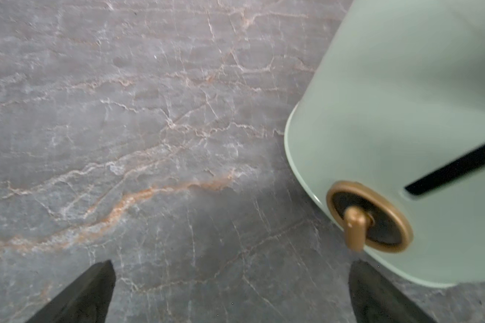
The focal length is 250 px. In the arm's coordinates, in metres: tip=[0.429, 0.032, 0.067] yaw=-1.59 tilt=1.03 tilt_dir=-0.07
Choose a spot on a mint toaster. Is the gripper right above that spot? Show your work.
Mint toaster: pixel (460, 104)
Spot straight below the gripper: (225, 283)
Gap right in the image ≈ 0.058 m
Gap up in the image ≈ 0.035 m
Image right, in the arm's axes = (cos(yaw), sin(yaw)) = (cos(-1.59), sin(-1.59)) = (-0.019, -1.000)
Image up, in the arm's axes = (-sin(yaw), cos(yaw)) = (1.000, -0.019)
Move = gap right × image right + gap up × image up = 0.058 × (-0.019, -1.000) + 0.035 × (1.000, -0.019) = (0.034, -0.059) m
Goal = tip + move = (0.429, 0.032) + (0.034, -0.059) = (0.463, -0.027) m
Length of the move = √(0.034² + (-0.059)²) = 0.068 m
Lined up (within 0.02 m)? 0.068 ≥ 0.02, so no
